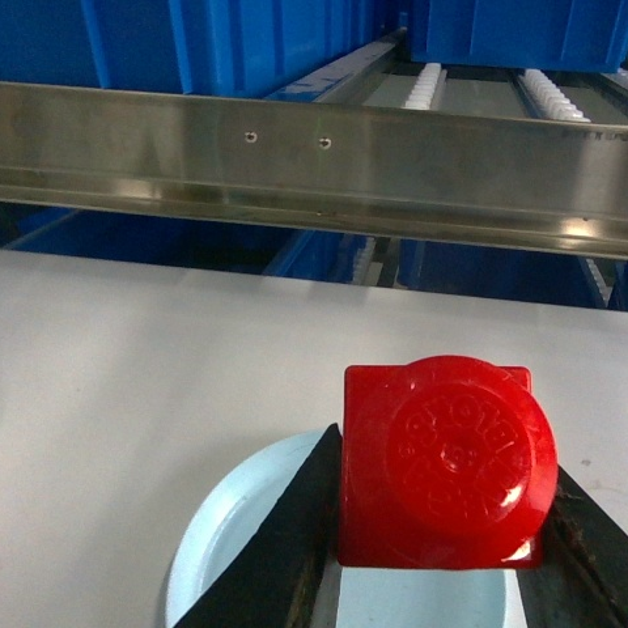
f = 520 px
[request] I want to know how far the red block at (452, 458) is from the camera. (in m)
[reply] 0.070
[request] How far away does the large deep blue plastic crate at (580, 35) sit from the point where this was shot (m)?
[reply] 0.769
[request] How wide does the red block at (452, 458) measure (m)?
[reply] 0.030
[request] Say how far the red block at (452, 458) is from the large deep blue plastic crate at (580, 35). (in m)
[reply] 0.881
